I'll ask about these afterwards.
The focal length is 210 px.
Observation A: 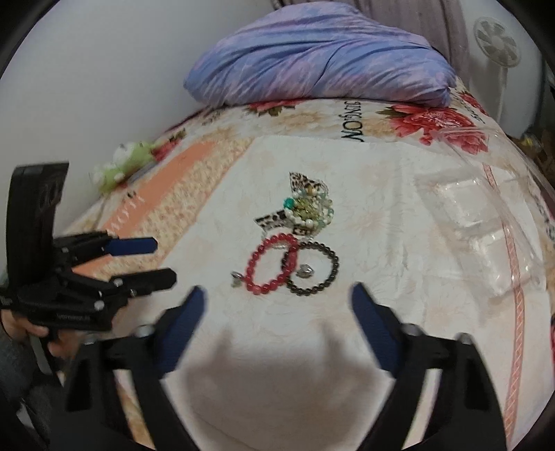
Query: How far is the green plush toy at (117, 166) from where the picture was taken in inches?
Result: 19.1 inches
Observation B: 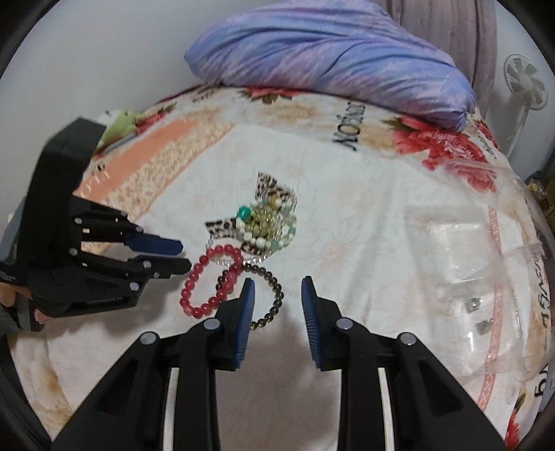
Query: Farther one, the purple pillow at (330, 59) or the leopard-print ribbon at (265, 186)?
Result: the purple pillow
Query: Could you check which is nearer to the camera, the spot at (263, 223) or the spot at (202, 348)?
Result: the spot at (202, 348)
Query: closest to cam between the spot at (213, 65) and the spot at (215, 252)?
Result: the spot at (215, 252)
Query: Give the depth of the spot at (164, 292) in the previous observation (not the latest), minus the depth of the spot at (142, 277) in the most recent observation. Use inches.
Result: 4.2 inches
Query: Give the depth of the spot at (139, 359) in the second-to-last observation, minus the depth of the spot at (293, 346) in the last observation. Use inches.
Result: -3.9 inches
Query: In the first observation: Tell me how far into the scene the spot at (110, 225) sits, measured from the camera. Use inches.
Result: 12.7 inches
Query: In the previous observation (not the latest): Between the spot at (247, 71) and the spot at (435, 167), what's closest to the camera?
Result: the spot at (435, 167)
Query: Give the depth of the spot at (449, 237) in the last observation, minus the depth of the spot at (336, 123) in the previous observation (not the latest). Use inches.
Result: -8.2 inches
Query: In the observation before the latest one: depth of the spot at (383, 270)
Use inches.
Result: 7.6 inches
